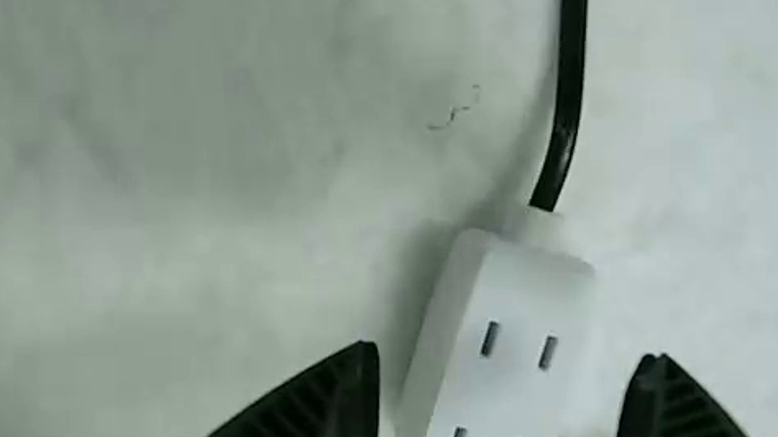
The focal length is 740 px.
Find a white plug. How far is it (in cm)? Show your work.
Location: (493, 372)
Opposite edges: (422, 327), (577, 370)
Apparent span = √((577 - 422)² + (370 - 327)²) = 161 px
Actual span ≈ 3.6 cm
Depth = focal length × actual span / apparent span = 740 × 3.6 / 161 = 16.5 cm
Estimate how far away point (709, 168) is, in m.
0.186
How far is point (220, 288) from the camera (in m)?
0.173
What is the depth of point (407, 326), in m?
0.183
